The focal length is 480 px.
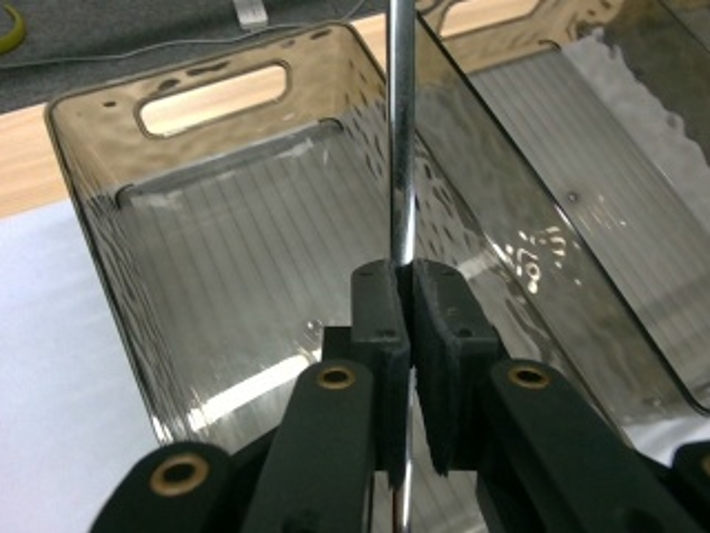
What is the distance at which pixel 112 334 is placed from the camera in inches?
9.93

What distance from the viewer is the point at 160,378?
8.27 inches

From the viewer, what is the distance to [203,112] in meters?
0.266

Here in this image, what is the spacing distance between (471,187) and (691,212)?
0.162 m

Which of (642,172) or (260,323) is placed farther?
(642,172)

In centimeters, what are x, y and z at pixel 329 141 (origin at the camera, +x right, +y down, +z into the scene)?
(-1.6, -8.2, 31.3)

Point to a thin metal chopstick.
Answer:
(402, 134)

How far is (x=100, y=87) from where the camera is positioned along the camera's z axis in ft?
0.738

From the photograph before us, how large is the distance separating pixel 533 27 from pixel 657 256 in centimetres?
18.7

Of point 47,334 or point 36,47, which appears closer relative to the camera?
point 47,334

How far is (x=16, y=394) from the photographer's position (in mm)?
236

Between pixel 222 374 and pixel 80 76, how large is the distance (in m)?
1.168

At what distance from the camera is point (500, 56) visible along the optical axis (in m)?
0.357

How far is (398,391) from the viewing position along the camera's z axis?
0.242 ft

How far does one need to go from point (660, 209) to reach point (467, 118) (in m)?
0.161

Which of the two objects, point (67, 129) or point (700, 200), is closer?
point (67, 129)

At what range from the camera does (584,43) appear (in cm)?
34.9

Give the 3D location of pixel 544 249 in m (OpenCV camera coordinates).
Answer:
(0.095, -0.008, 0.238)
